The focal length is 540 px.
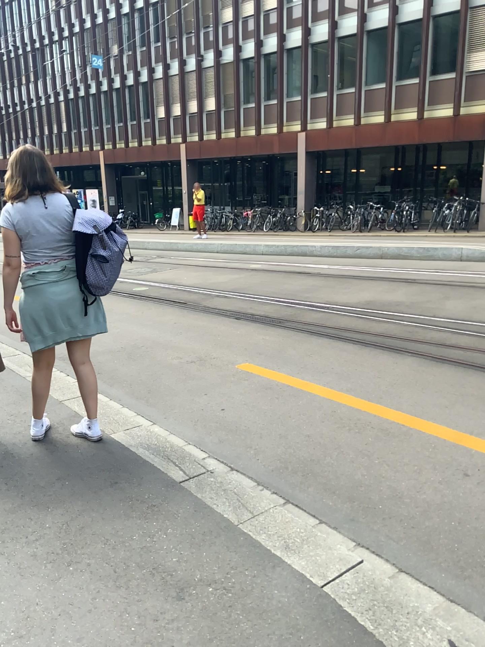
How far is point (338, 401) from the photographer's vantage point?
12.6 ft

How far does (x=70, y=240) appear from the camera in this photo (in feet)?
9.78

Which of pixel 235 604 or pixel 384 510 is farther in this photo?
pixel 384 510

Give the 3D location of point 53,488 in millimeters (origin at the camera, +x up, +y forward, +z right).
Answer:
(-854, 2678, -939)

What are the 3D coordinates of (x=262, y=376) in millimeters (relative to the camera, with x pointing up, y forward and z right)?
(-500, 4465, 177)

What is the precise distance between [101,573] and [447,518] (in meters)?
1.55

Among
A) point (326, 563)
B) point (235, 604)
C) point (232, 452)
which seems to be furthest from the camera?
point (232, 452)

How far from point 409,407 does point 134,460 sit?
1933 mm

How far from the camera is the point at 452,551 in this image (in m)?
2.24

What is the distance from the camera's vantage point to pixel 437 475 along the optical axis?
9.34 ft

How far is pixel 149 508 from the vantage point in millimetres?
2471

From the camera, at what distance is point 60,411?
3.72 metres

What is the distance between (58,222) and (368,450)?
2178 millimetres

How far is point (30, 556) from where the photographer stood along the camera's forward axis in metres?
2.16

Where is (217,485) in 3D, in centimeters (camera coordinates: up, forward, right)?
(-84, 266, -12)

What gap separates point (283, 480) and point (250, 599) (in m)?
1.00

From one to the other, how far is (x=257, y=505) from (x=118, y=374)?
2496 millimetres

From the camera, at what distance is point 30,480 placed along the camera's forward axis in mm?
2758

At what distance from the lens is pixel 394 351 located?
491 cm

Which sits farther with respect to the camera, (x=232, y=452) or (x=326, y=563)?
(x=232, y=452)

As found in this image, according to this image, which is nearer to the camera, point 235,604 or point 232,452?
point 235,604

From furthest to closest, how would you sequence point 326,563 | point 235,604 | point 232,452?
1. point 232,452
2. point 326,563
3. point 235,604

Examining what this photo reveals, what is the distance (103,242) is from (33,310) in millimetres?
551
